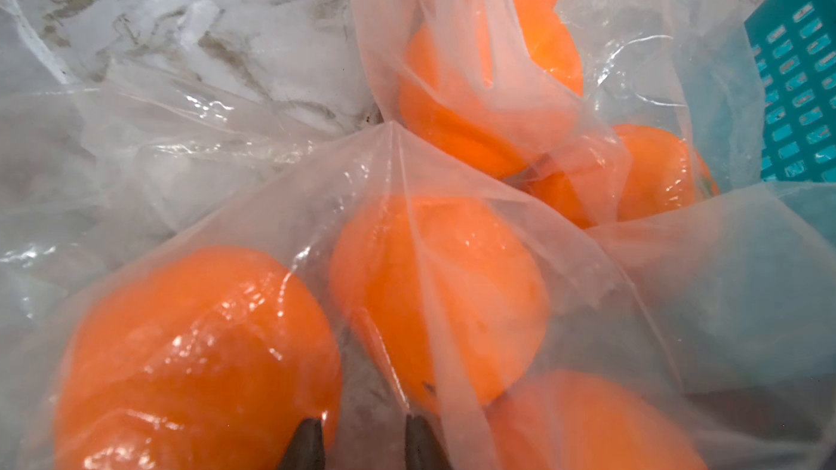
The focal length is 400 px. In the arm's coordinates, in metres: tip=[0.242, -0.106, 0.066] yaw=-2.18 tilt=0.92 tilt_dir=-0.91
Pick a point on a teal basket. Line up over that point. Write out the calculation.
Teal basket: at (824, 134)
Where the gripper would land: (309, 422)
Offset right in the picture ≈ 0.234 m
Offset up in the picture ≈ 0.118 m
Picture right, in the arm's axes = (cos(yaw), sin(yaw)) = (cos(-2.18), sin(-2.18)) = (-0.572, -0.820)
Picture up, in the arm's axes = (-sin(yaw), cos(yaw)) = (0.820, -0.572)
Move = offset right × picture right + offset up × picture up = 0.234 × (-0.572, -0.820) + 0.118 × (0.820, -0.572) = (-0.037, -0.259) m
Target = tip + move = (0.242, -0.106) + (-0.037, -0.259) = (0.205, -0.365) m
Length of the move = √((-0.037)² + (-0.259)²) = 0.262 m
Lined up before moving (within 0.02 m)? 0.262 ≥ 0.02, so no
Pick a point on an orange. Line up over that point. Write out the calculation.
Orange: at (203, 361)
Where the gripper would land: (309, 422)
Offset right in the picture ≈ -0.037 m
Offset up in the picture ≈ 0.015 m
Picture right, in the arm's axes = (cos(yaw), sin(yaw)) = (cos(-2.18), sin(-2.18)) = (-0.572, -0.820)
Picture up, in the arm's axes = (-sin(yaw), cos(yaw)) = (0.820, -0.572)
Move = offset right × picture right + offset up × picture up = -0.037 × (-0.572, -0.820) + 0.015 × (0.820, -0.572) = (0.033, 0.022) m
Target = tip + move = (0.242, -0.106) + (0.033, 0.022) = (0.275, -0.084) m
Length of the move = √(0.033² + 0.022²) = 0.040 m
Lined up before moving (within 0.02 m)? 0.040 ≥ 0.02, so no
